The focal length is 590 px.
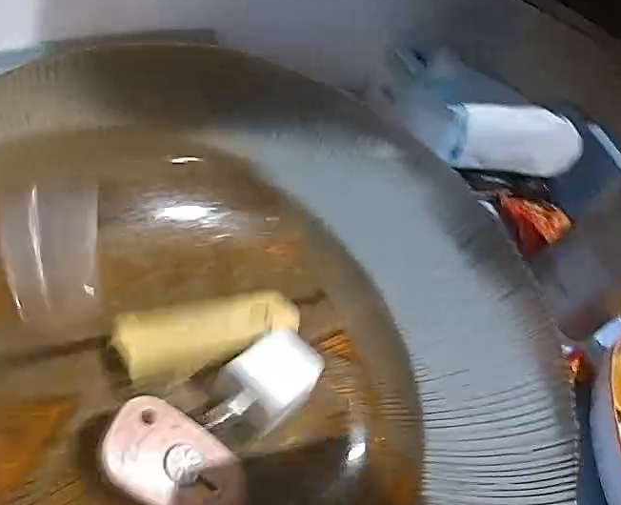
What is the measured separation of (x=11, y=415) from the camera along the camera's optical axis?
0.608 ft

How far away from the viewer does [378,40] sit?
411 millimetres

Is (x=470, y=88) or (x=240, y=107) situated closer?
(x=240, y=107)

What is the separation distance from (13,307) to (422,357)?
19.7cm

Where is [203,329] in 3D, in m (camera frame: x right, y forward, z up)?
(-0.041, 0.222, -0.029)

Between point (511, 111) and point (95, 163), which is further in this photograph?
point (511, 111)

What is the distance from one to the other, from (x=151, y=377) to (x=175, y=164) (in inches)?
4.51

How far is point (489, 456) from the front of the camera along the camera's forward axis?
243 millimetres

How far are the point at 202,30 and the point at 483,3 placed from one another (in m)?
0.220

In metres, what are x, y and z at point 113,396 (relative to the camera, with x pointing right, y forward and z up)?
(-0.075, 0.211, -0.054)

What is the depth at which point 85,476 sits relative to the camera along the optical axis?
0.186 m

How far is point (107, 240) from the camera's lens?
24.8cm

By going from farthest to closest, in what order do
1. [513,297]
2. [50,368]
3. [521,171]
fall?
[521,171]
[513,297]
[50,368]

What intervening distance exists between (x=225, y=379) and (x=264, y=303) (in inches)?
1.55

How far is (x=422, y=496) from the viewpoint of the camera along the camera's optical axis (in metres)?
0.246

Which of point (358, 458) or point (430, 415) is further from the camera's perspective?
point (430, 415)

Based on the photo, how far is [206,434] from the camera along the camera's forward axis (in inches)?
8.02

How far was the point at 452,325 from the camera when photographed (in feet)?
0.941

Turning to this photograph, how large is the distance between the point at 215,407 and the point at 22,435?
75 millimetres

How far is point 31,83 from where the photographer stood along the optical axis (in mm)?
206

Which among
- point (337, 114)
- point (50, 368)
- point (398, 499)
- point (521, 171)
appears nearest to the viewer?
point (50, 368)

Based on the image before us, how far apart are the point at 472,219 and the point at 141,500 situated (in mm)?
198

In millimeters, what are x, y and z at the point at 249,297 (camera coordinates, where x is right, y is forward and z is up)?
(-26, 246, -19)
